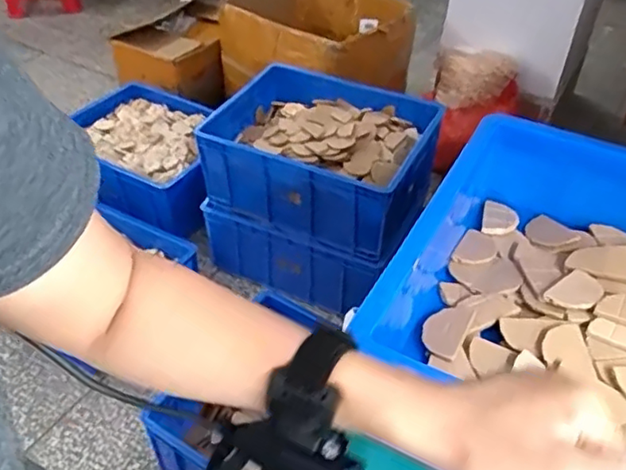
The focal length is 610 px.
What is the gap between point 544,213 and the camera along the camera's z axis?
0.779 meters

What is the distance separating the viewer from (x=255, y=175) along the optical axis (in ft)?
4.954

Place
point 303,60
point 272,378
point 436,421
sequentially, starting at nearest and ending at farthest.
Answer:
point 436,421 < point 272,378 < point 303,60

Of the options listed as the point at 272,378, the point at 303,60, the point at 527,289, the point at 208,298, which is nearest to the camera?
the point at 272,378

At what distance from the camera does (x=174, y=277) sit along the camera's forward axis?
346 mm

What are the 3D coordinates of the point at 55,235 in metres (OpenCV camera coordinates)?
(-0.101, 0.000, 0.236)

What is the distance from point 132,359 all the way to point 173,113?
176.9 cm

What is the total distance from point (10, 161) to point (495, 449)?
0.225 m

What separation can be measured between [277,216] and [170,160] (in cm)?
44.6

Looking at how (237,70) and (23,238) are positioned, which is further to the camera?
(237,70)

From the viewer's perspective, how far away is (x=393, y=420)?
0.286 metres

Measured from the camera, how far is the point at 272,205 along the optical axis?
1.546 meters

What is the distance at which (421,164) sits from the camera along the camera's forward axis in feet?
5.026

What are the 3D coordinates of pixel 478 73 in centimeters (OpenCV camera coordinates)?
(56.4, -54.9, 206.0)

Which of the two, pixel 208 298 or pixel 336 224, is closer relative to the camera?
pixel 208 298

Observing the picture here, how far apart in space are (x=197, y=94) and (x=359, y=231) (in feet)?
3.277

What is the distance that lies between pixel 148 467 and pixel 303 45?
1.318m

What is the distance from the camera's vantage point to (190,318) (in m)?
0.330

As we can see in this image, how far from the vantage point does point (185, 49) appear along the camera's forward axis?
2231 mm

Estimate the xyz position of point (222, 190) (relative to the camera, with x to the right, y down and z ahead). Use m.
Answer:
(-0.242, -0.118, 1.606)

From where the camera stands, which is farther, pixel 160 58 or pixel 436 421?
pixel 160 58

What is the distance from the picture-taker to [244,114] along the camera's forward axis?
168.6 cm

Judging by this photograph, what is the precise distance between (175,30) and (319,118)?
3.194ft
